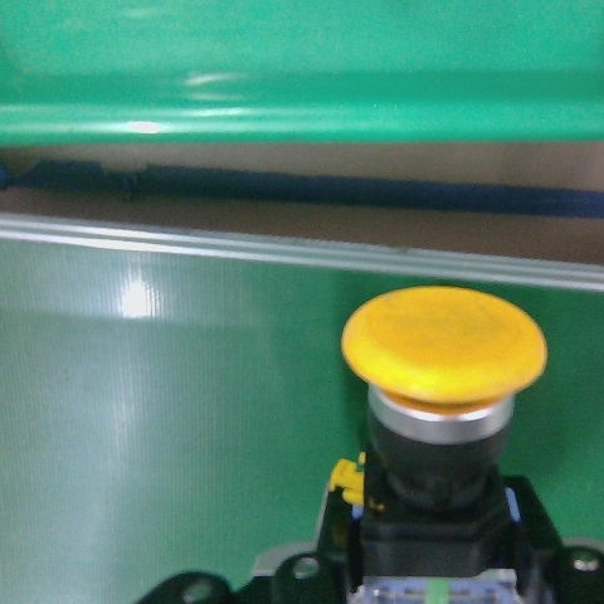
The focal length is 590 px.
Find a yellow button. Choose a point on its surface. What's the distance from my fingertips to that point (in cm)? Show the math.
Where the fingertips would meet: at (426, 512), depth: about 16.0 cm
Yellow button: at (447, 346), depth: about 12.4 cm
Forward = object depth - fingertip depth = 12.4 - 16.0 = -3.6 cm
Right of the fingertips: about 0.2 cm
Down from the fingertips: about -4.8 cm
Straight-line distance = sqrt(forward^2 + right^2 + down^2) = sqrt((-3.6)^2 + 0.2^2 + (-4.8)^2) = 6.0 cm
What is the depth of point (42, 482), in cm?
16.3
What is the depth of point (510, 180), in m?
0.208
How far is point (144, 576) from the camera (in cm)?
17.2
